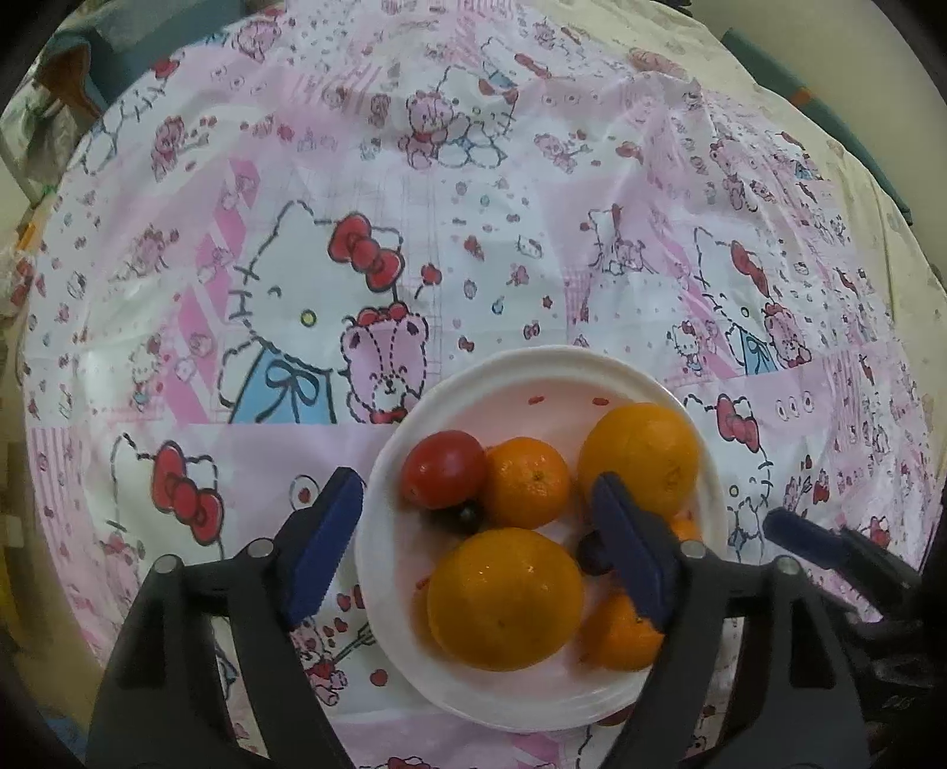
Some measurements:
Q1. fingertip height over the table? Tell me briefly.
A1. The drop is 3.3 cm.

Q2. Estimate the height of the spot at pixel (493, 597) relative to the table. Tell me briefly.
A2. Its height is 4.0 cm.

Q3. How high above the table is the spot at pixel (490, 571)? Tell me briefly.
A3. Its height is 3.7 cm.

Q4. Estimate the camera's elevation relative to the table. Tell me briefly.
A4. It's 16.5 cm up.

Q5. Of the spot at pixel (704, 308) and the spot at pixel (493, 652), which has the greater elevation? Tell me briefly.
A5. It's the spot at pixel (493, 652).

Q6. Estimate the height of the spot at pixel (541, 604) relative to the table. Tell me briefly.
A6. Its height is 4.2 cm.

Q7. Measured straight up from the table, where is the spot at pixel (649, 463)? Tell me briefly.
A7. Its height is 3.7 cm.

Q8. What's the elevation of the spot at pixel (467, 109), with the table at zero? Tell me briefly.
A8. Its height is 1.5 cm.

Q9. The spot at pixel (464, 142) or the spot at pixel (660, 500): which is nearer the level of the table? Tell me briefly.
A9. It's the spot at pixel (464, 142).

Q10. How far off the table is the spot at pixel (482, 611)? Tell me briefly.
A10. Its height is 3.9 cm.

